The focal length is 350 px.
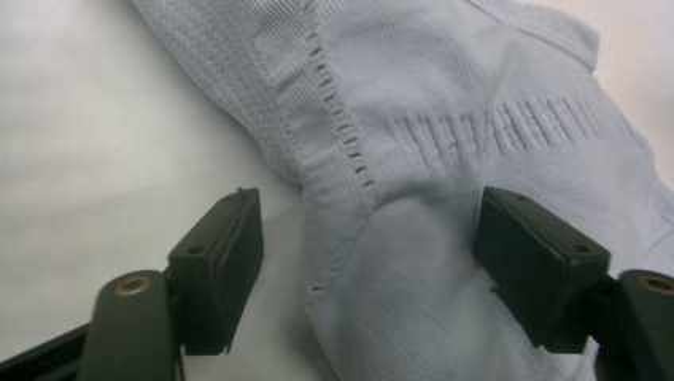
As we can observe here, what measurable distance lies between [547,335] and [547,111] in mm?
64

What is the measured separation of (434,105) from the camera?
3.46 inches

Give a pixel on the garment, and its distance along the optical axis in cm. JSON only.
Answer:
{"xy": [398, 230], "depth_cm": 8.2}

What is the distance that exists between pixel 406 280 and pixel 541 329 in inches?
1.14

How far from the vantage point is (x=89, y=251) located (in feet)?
0.330

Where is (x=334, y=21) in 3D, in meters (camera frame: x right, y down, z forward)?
(0.000, -0.042, 0.085)

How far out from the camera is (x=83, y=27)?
0.403 feet

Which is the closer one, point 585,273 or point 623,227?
point 585,273

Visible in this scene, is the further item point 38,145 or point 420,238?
point 38,145

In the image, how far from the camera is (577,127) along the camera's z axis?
104 mm

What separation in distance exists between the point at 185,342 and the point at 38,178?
3.01 inches

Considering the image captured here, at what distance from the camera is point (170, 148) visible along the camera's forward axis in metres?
0.119

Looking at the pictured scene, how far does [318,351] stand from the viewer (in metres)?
0.112

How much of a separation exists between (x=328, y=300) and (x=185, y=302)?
3.1 cm

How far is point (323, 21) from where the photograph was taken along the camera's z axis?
0.275 feet

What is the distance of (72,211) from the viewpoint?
10.3 centimetres

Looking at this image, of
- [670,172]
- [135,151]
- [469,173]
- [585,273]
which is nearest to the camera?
[585,273]

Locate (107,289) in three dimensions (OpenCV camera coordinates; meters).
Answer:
(-0.041, 0.018, 0.062)
